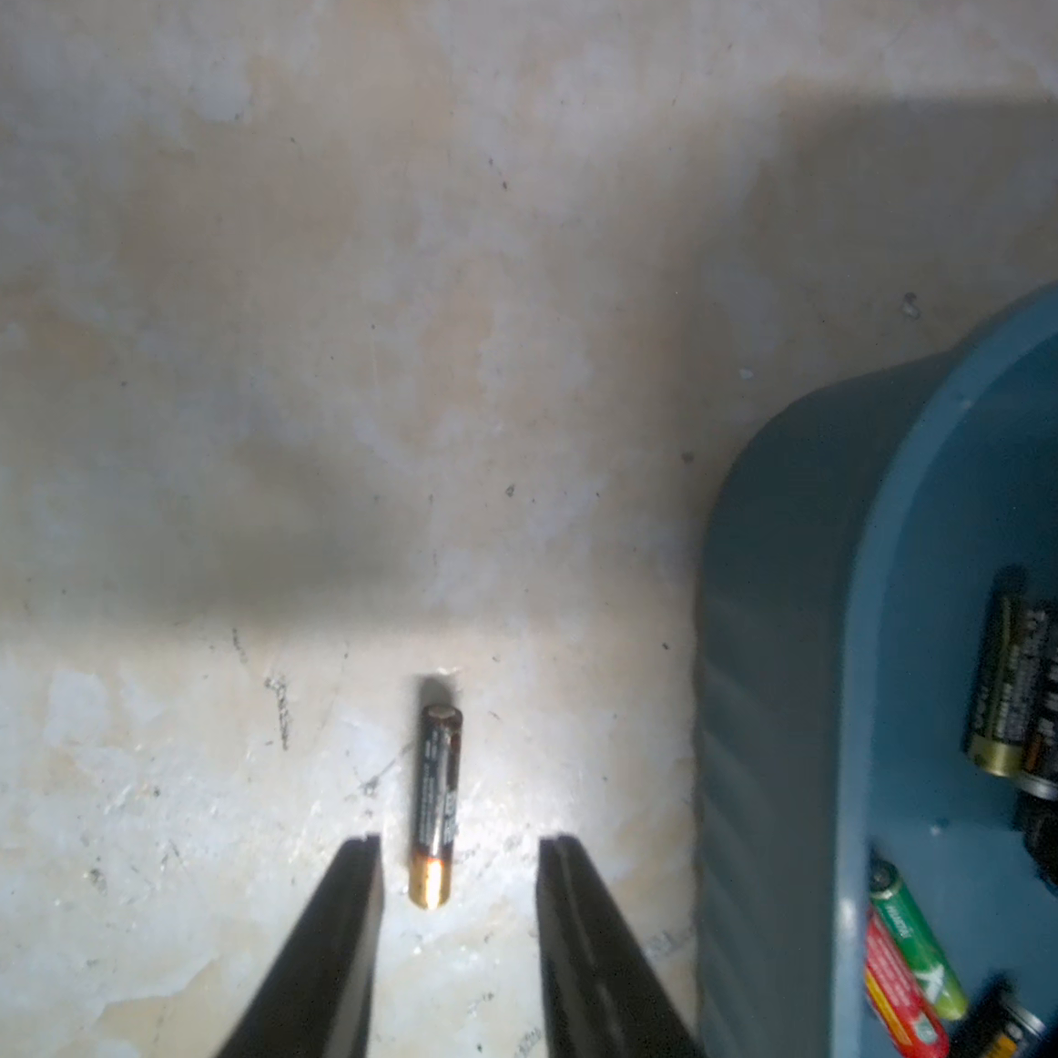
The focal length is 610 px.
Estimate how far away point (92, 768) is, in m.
0.137
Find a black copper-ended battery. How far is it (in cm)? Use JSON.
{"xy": [439, 720], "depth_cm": 13.9}
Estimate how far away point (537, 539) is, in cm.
14.5
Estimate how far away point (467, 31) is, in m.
0.133
